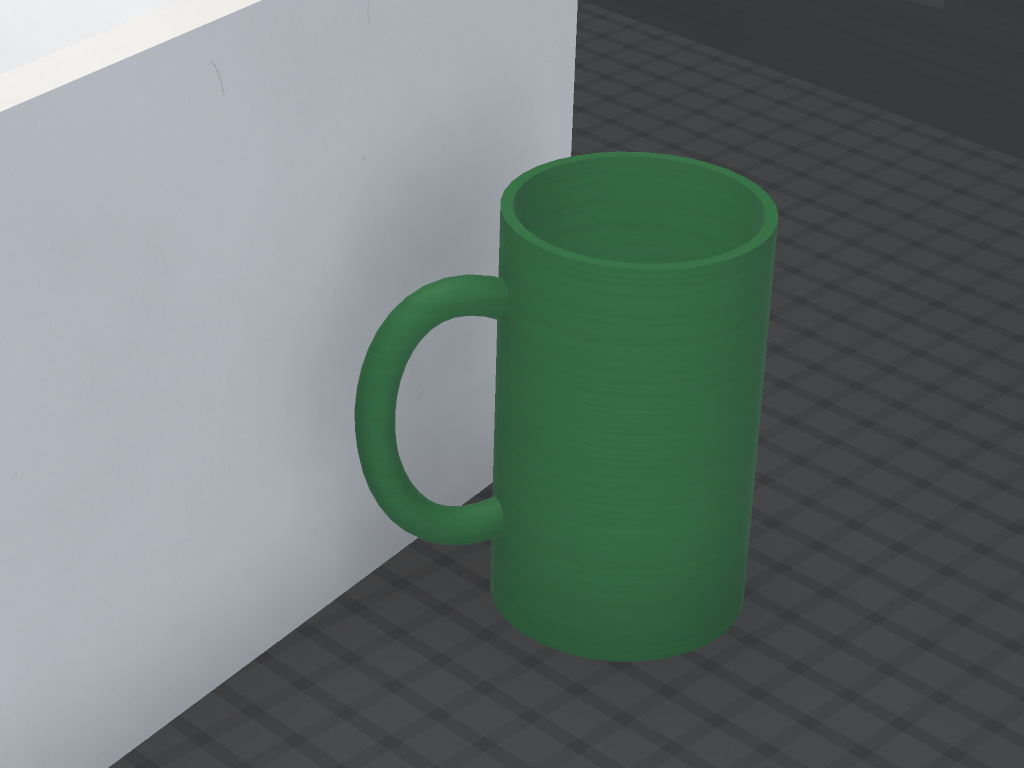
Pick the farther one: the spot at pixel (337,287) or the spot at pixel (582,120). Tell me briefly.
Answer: The farther one is the spot at pixel (582,120).
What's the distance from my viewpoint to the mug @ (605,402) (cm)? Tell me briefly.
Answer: Around 55.9 cm.
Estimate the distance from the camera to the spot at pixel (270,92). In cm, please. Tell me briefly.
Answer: The spot at pixel (270,92) sits about 52.8 cm away.
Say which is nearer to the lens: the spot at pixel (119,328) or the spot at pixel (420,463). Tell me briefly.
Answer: The spot at pixel (119,328), by the look of it.
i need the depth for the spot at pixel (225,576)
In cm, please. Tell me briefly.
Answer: I'd say 57.0 cm.
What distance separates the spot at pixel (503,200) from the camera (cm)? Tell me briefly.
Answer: I'd estimate 57.2 cm.
